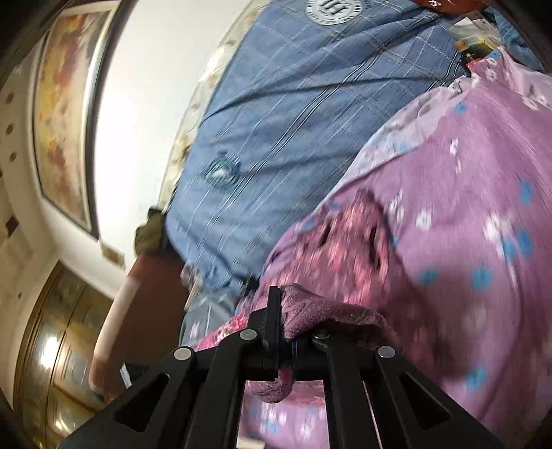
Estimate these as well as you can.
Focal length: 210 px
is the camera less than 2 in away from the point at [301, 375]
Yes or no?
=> no
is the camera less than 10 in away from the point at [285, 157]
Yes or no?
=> no
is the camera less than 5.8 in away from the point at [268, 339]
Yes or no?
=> yes
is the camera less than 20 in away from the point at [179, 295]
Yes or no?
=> no
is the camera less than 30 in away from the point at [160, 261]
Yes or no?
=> no
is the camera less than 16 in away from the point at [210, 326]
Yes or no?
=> no
